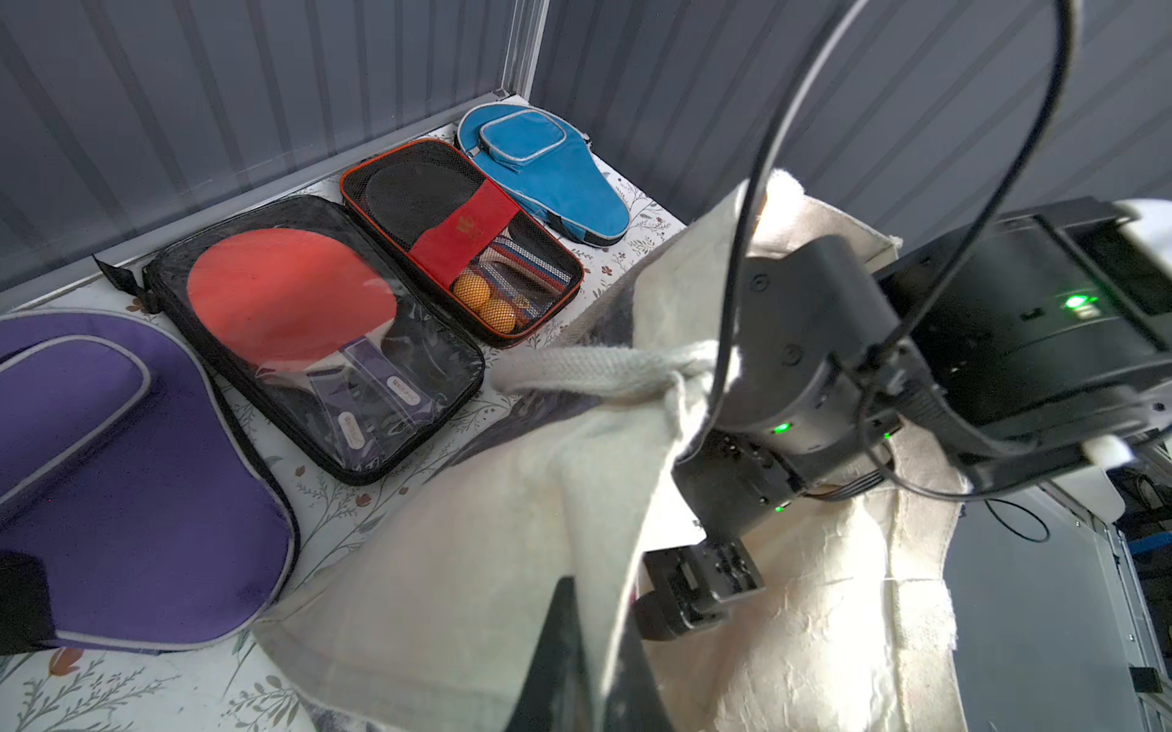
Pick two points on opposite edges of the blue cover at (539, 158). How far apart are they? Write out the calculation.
Real span ~ 28.9 cm
Endpoints: (482, 105), (623, 236)
Span in pixels = sqrt((623 - 482)**2 + (236 - 105)**2) = 192 px
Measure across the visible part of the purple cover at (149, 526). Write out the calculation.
Real span ~ 23.2 cm
Endpoints: (149, 323), (149, 653)
Span in pixels = 653 - 323 = 330 px
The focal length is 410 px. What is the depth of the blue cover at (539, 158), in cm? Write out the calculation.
Depth = focal length * real span / span in pixels = 410 * 28.9 / 192 = 61.7 cm
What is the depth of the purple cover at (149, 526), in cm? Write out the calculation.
Depth = focal length * real span / span in pixels = 410 * 23.2 / 330 = 28.8 cm
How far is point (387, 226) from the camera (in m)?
0.445
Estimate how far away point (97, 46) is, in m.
0.303
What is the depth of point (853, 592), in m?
0.228
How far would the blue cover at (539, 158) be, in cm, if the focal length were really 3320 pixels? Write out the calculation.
Depth = focal length * real span / span in pixels = 3320 * 28.9 / 192 = 499.7 cm
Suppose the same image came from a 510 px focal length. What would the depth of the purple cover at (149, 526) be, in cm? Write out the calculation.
Depth = focal length * real span / span in pixels = 510 * 23.2 / 330 = 35.9 cm
